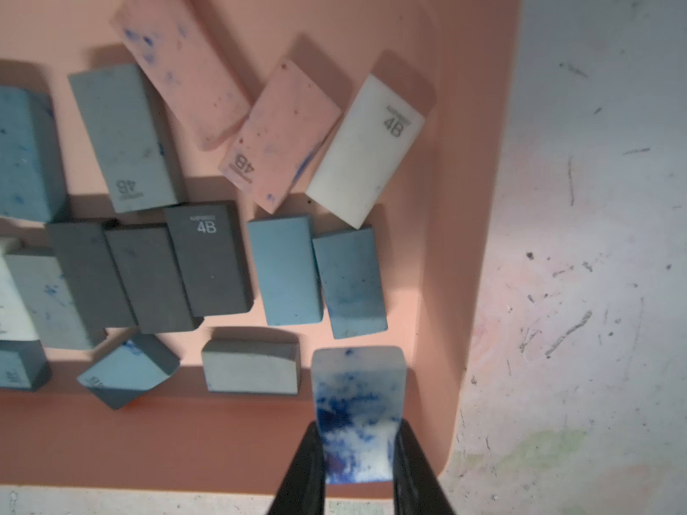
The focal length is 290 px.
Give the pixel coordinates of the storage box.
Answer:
(481, 179)

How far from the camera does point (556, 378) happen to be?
0.481 ft

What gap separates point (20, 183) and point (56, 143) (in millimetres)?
19

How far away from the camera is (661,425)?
0.152 meters

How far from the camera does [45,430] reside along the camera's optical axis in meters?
0.149

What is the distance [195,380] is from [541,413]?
0.623ft

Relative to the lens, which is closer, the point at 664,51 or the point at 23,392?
the point at 664,51

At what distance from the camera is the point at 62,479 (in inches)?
5.12

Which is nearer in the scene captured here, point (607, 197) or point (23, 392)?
point (607, 197)

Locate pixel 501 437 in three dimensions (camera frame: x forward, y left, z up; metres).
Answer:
(0.160, -0.090, -0.096)

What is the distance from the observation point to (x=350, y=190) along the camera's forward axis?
0.111 m

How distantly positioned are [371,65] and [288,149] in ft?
0.130

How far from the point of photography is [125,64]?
109mm

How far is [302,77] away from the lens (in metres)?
0.100

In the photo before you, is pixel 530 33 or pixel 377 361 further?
pixel 530 33

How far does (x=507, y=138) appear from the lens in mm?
113

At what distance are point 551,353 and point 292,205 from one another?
0.144 metres

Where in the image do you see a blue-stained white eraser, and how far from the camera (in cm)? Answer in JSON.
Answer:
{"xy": [357, 387], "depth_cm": 7.8}

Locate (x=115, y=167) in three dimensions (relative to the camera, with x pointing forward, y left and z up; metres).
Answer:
(0.111, 0.085, 0.031)
